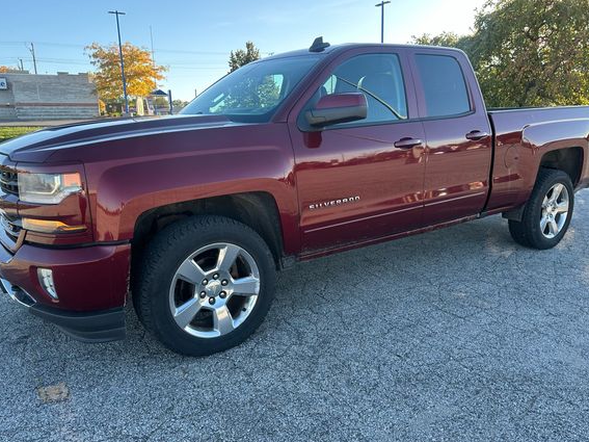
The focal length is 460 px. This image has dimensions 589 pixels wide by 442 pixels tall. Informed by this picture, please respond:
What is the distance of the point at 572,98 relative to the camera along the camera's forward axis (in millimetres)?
12160

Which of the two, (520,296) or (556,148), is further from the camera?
(556,148)

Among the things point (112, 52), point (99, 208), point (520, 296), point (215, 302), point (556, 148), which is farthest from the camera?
point (112, 52)

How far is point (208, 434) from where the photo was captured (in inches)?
86.0

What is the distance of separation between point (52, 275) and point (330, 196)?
174cm

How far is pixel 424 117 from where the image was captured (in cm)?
365

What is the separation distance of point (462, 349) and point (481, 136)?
1947mm

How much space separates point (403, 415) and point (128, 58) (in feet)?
131

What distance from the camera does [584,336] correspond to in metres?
3.03

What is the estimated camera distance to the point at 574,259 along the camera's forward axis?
4.52 meters

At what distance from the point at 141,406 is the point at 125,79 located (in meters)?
38.5

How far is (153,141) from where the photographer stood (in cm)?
253

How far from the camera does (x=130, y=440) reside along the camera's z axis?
7.03 ft

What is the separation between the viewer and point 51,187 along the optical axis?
2326 mm

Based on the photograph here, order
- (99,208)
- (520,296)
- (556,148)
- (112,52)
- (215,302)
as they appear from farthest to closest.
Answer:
1. (112,52)
2. (556,148)
3. (520,296)
4. (215,302)
5. (99,208)

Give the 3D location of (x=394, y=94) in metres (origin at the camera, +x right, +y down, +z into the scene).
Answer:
(0.77, -0.98, 3.59)

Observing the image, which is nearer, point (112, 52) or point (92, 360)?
point (92, 360)

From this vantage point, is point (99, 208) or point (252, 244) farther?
point (252, 244)

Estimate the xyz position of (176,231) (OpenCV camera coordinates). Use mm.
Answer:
(-677, 60, 2634)

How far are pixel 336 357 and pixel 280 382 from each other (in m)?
0.42

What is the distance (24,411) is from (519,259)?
424 cm

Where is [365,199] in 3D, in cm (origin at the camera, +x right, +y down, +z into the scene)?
(51, -16, 331)

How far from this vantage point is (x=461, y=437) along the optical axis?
2131 mm
